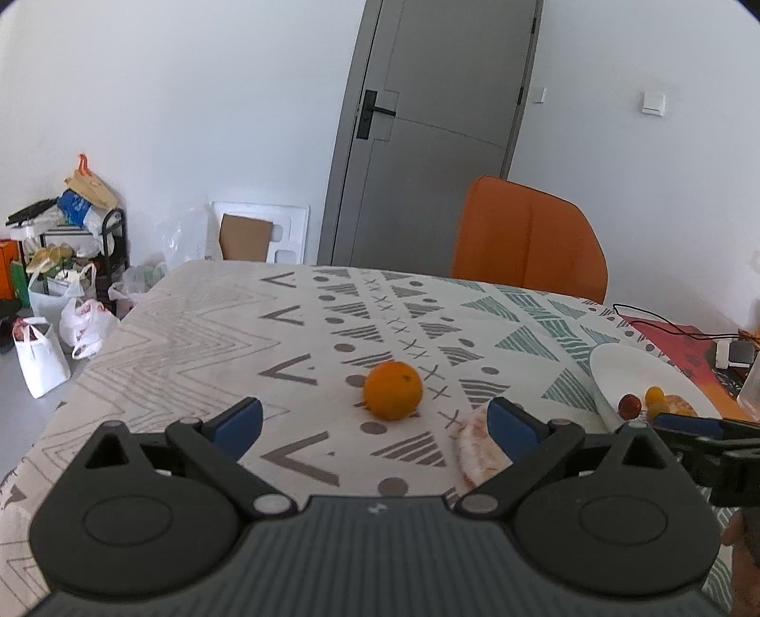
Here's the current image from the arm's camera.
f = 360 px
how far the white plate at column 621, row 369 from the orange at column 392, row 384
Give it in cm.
27.8
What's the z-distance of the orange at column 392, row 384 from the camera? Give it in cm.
23.1
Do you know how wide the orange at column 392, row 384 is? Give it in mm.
40
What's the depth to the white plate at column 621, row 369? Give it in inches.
12.7
